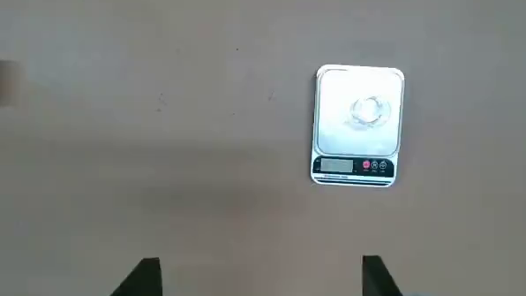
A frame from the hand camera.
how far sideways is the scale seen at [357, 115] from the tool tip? 13.0 cm to the right
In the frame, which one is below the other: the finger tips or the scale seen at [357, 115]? The finger tips
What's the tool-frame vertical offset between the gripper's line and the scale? 4.5 cm up
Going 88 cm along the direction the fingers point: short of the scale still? No
